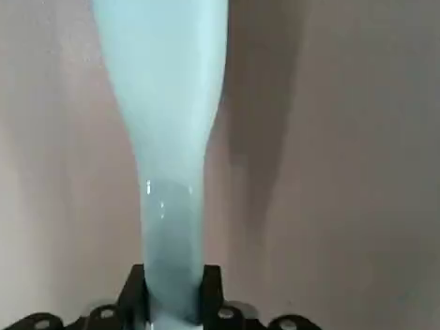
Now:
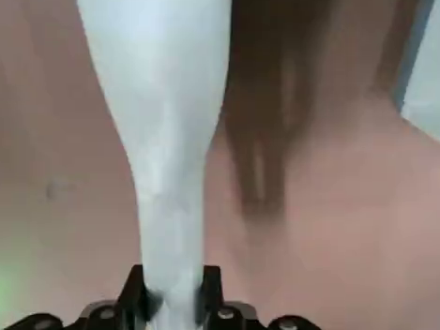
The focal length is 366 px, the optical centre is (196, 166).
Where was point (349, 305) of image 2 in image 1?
out of view
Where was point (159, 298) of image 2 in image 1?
moved
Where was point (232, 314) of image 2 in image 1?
on the gripper
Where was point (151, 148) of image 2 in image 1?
moved
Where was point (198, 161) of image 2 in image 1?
moved
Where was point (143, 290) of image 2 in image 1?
on the gripper
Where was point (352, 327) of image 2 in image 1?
out of view
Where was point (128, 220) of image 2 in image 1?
out of view
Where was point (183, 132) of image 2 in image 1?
moved
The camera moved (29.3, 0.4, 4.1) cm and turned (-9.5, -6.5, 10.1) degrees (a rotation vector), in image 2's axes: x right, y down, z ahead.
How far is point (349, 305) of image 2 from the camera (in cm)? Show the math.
Same point in image 1: out of view, so can't triangulate
Depth ≈ 25.5 cm
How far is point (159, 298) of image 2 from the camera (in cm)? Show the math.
Same point in image 1: it moved, so can't triangulate
Depth ≈ 13.0 cm
